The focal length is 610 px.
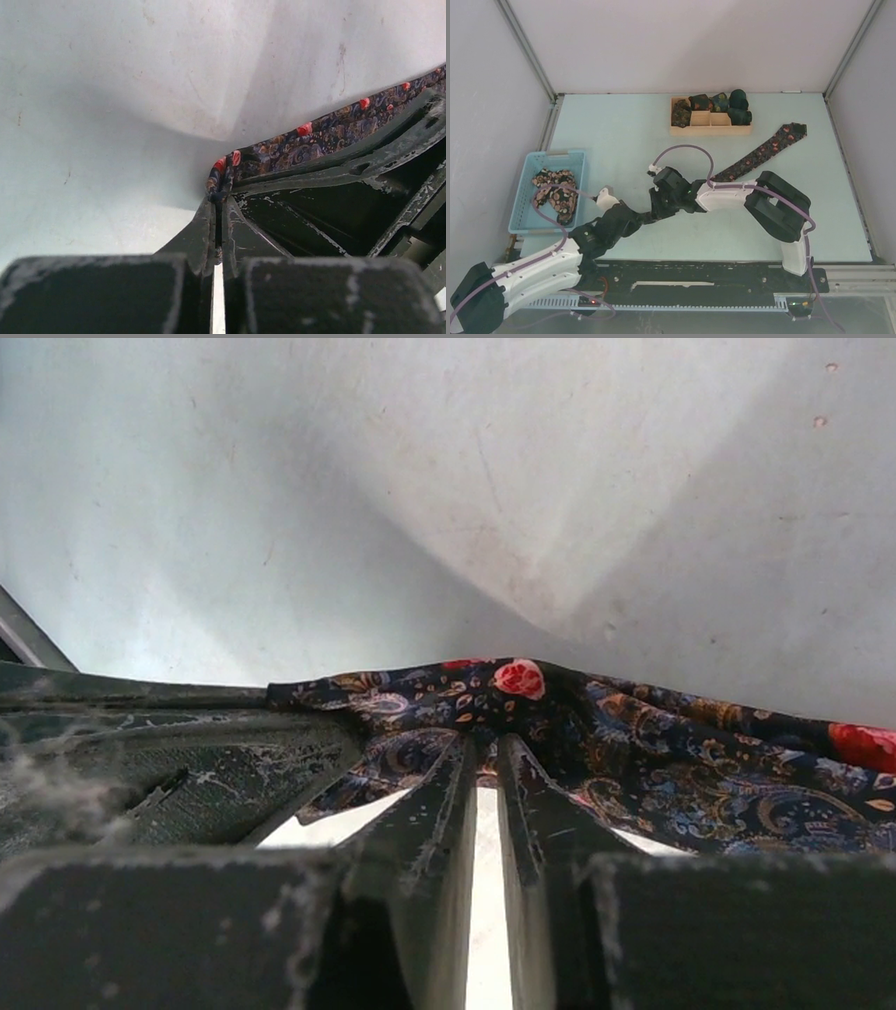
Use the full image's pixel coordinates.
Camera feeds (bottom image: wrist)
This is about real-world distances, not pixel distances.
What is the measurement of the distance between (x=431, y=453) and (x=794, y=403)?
76 millimetres

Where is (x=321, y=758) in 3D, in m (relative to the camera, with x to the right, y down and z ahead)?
(-0.027, 0.018, 0.131)

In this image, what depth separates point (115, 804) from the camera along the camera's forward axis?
11.8cm

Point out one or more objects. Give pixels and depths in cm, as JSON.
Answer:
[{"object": "fabric", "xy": [674, 744], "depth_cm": 12.2}]

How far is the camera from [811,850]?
0.362 ft

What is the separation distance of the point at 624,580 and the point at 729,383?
0.134 feet

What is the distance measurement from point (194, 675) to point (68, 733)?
0.385ft

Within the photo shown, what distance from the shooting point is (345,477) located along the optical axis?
158mm

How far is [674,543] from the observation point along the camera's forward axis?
0.384 feet

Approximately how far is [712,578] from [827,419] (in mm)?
33

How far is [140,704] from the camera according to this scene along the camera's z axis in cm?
12.3

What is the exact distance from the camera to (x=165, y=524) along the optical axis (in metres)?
0.205

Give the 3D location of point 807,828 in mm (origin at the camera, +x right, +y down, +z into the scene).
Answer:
(69, 30, 110)

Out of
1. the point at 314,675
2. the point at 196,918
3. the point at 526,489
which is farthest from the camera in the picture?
the point at 314,675

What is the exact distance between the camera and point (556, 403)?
0.122 meters

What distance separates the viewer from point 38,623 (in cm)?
27.8

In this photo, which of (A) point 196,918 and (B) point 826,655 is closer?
(A) point 196,918
